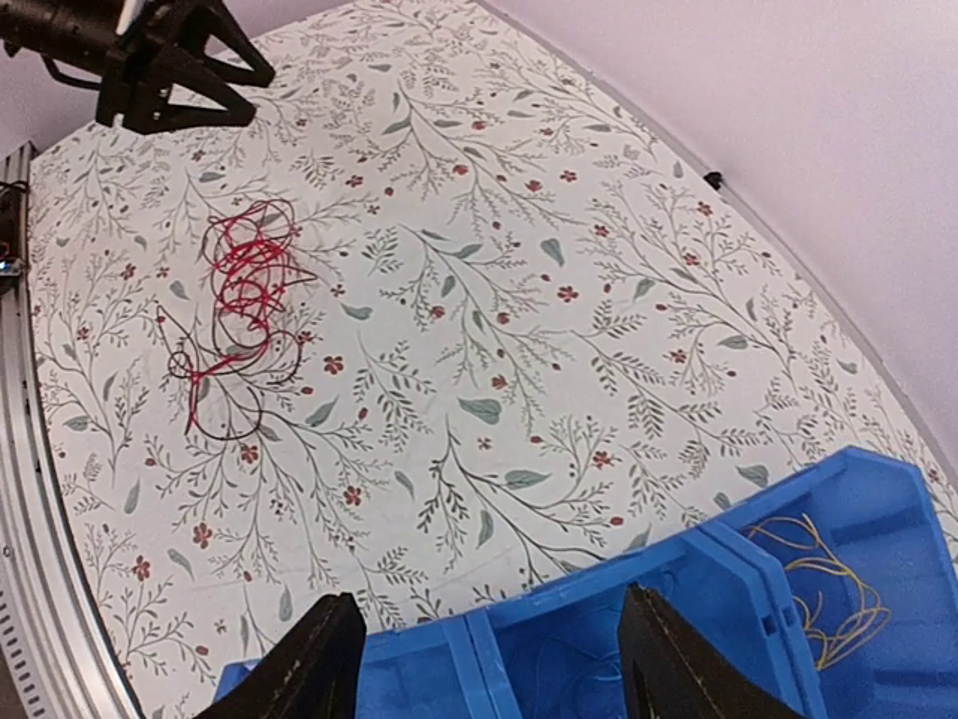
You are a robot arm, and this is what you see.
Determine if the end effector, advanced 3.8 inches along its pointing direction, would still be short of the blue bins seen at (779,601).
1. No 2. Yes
1. No
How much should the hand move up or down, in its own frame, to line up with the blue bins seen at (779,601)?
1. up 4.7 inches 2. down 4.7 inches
2. down 4.7 inches
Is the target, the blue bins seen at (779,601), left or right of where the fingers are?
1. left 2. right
2. right
